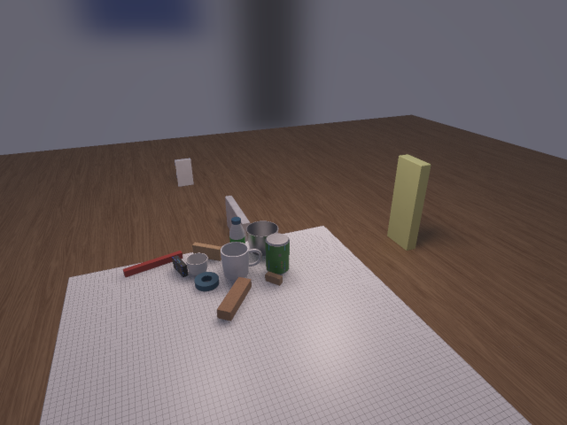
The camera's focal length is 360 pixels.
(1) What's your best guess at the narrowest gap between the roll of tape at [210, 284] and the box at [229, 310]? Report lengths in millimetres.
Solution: about 58 millimeters
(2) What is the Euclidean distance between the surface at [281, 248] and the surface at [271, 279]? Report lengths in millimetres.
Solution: about 97 millimeters
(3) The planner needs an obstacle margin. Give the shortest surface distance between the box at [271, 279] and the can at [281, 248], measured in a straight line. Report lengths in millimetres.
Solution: about 19 millimeters
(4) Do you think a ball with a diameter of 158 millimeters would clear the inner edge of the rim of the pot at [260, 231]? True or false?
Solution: false
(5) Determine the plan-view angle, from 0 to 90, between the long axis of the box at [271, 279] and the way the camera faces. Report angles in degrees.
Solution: about 61°
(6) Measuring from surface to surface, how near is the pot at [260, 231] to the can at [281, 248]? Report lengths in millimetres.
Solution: about 34 millimeters
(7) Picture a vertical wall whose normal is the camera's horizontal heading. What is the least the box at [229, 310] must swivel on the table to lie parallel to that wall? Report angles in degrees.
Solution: about 73°
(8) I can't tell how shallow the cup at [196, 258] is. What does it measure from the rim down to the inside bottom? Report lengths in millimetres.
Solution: about 41 millimeters
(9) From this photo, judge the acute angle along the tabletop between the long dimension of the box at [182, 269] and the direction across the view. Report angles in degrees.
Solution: about 50°
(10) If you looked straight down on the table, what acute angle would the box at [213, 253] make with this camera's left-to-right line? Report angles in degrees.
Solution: about 17°
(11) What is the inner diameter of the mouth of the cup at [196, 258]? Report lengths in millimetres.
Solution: about 63 millimeters
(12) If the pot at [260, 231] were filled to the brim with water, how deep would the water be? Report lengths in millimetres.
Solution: about 76 millimeters
